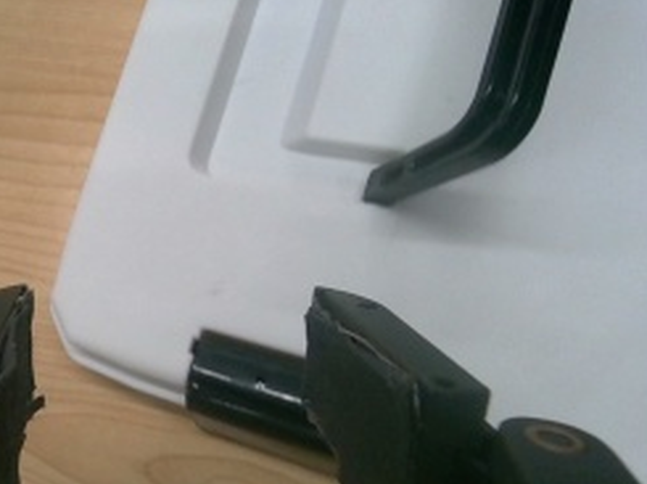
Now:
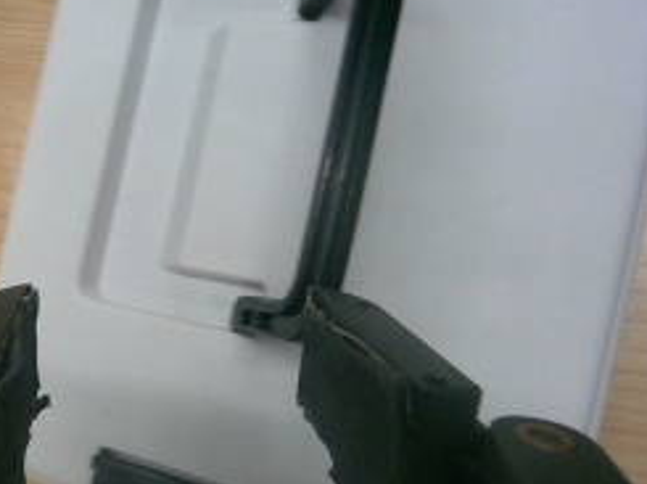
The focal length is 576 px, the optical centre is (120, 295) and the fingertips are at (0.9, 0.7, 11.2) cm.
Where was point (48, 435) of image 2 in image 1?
[140, 319]
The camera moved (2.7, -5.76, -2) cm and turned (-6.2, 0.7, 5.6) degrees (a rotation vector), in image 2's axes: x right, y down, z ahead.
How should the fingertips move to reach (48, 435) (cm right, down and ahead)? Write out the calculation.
In image 1: (140, 319)
Lens distortion: small
With the camera's turn undone = (140, 319) rotated by (6.2, -0.7, -5.6) degrees = (132, 255)
Parallax in y = 255 − 435 = -180 px
Pixels from centre = 255 − 295 = -40 px
Depth = (focal length × move down − pixels from centre × move ahead) / parallax = (576 × (-5.76) − (-40) × (-2)) / (-180) = (-3317.76 − 80) / (-180) = -3397.76 / (-180) = 18.9 cm
Right of the camera = (x − centre x) × depth / focal length = (48 − 120) × 18.9 / 576 = -2.4 cm
Down from the camera = (y − centre y) × depth / focal length = (435 − 295) × 18.9 / 576 = 4.6 cm
Offset = (right, down, depth) − fingertips = (-2.4, 4.6, 18.9) − (0.9, 0.7, 11.2) = (-3.3, 3.9, 7.7) cm
Between the fingers? no
